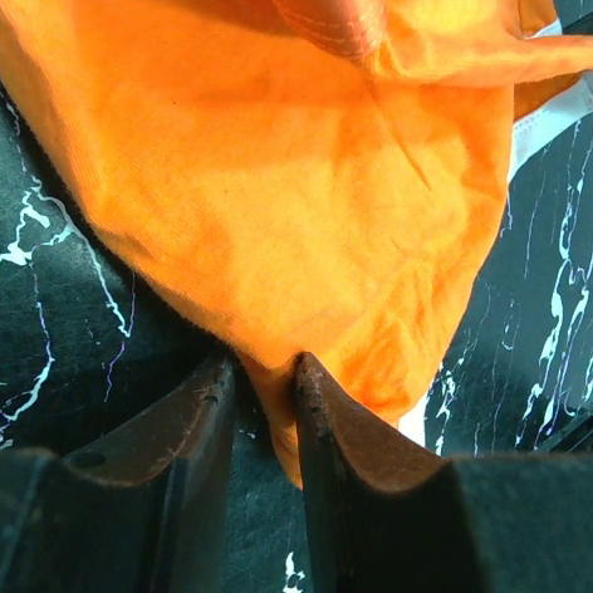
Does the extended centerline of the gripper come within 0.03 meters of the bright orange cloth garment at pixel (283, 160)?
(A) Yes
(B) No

B

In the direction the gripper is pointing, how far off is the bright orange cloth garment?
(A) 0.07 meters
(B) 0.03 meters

B

